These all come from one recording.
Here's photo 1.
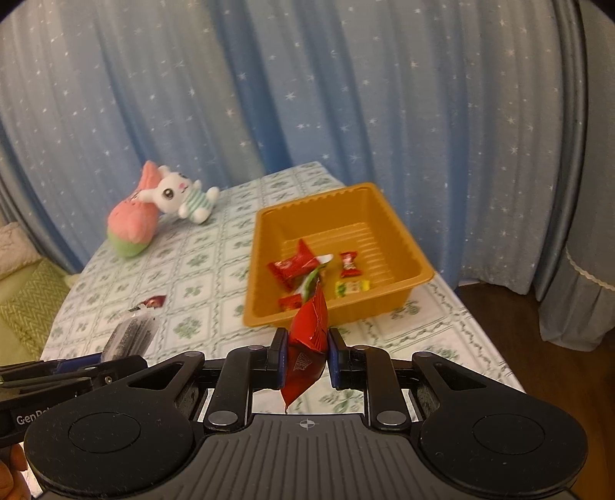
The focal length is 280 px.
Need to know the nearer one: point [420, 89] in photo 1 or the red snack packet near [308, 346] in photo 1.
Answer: The nearer one is the red snack packet near [308, 346] in photo 1.
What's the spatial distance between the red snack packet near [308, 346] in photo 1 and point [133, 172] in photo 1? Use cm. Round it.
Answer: About 110 cm, straight-line.
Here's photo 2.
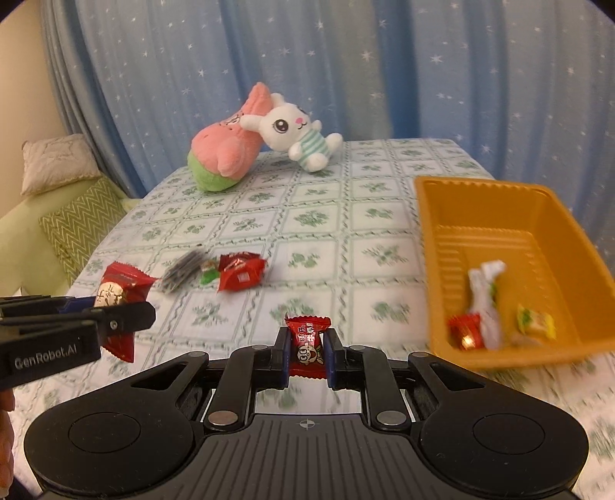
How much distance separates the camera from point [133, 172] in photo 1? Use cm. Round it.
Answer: 91 cm or so.
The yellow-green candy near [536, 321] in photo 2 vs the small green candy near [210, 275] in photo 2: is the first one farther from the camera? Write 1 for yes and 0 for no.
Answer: 0
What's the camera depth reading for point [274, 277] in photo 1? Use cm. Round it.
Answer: Close to 41 cm.
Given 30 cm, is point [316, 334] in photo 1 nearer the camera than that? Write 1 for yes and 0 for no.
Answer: 1
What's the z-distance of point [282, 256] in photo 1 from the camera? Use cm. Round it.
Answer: Estimated at 49 cm.
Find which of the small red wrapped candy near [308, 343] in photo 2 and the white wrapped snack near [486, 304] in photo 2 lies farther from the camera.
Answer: It's the white wrapped snack.
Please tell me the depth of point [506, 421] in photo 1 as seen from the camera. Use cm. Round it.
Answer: Estimated at 5 cm.
